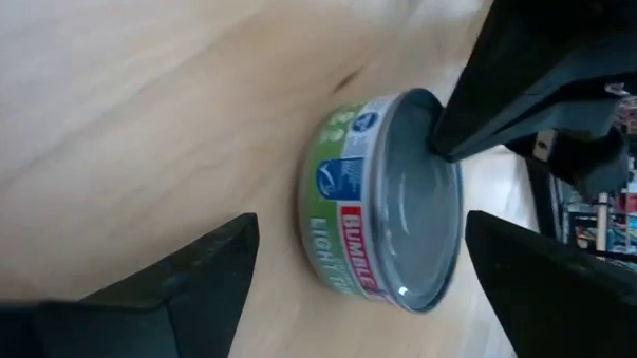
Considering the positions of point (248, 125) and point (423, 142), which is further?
point (423, 142)

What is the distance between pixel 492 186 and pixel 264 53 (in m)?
0.277

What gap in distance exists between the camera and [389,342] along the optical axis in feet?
0.581

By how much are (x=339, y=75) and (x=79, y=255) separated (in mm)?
107

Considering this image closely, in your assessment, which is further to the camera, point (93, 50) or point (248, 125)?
point (248, 125)

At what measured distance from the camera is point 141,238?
0.084 meters

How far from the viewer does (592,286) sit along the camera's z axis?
0.062 metres

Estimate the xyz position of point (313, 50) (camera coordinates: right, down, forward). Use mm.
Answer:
(-2, -49, 128)

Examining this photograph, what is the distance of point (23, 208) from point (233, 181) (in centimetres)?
4.9

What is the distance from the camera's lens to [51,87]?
7.0 centimetres

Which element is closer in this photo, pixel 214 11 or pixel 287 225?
pixel 214 11

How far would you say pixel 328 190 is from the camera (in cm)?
11.6

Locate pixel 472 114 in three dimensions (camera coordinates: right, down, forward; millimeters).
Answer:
(62, -26, 136)

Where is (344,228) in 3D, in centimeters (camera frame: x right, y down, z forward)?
(0.9, 1.6, 11.1)

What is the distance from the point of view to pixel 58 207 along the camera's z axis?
7.2cm

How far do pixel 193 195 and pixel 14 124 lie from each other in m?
0.040

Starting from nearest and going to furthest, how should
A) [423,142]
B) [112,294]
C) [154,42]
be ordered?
[112,294]
[154,42]
[423,142]

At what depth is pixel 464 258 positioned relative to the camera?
0.860 feet

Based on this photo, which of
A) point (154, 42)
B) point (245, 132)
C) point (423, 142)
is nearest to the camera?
point (154, 42)

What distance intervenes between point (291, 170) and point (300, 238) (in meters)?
0.025

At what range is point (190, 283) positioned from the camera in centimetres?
6.9

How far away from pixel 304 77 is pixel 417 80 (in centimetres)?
9.5

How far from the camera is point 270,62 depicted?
113mm
